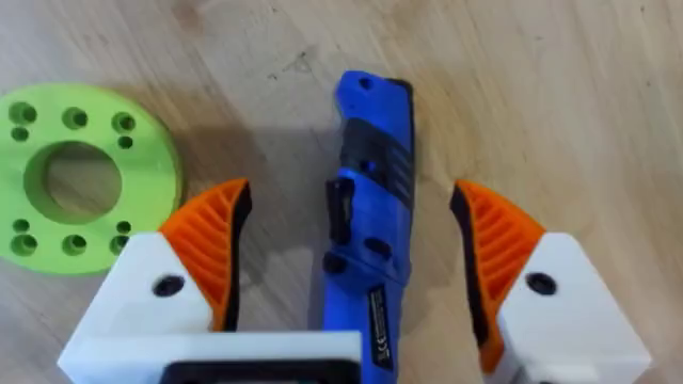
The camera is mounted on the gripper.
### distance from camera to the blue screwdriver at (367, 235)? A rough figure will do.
20 centimetres

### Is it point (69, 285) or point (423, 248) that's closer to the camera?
point (69, 285)

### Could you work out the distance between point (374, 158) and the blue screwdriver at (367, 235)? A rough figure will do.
4 centimetres

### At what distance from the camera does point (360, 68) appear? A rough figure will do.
24 centimetres

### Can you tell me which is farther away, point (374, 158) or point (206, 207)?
point (374, 158)

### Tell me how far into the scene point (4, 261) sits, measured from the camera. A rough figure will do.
19 centimetres

